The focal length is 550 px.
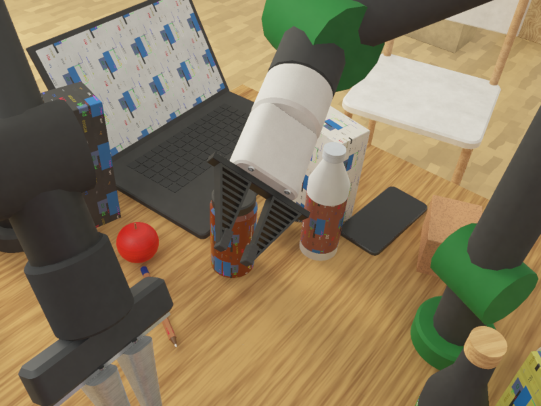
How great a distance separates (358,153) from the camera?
0.796 m

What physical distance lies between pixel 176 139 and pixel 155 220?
202mm

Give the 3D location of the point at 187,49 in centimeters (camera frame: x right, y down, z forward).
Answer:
(-16.0, -29.7, 106.5)

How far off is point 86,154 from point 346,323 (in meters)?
0.473

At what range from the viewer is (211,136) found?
1.018 meters

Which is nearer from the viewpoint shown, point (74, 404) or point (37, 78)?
point (74, 404)

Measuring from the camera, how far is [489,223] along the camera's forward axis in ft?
1.897

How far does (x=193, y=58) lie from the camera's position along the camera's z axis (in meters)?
1.075

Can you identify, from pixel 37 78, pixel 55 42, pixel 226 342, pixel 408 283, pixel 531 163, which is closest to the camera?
pixel 531 163

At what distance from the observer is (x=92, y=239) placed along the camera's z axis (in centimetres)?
39.6

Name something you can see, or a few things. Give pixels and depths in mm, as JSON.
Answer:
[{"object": "bottle", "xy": [325, 204], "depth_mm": 746}, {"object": "phone", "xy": [383, 220], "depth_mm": 883}, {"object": "laptop", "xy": [154, 103], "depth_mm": 1008}]

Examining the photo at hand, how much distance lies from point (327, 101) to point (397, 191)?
20.50 inches

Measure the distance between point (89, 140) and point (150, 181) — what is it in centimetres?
18.2

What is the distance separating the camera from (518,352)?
72.1 cm

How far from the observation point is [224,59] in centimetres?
286.4

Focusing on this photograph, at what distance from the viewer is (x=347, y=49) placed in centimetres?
47.5

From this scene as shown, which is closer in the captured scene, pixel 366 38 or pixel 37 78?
pixel 366 38

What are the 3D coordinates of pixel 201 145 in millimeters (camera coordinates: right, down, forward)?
(-125, -103, 994)
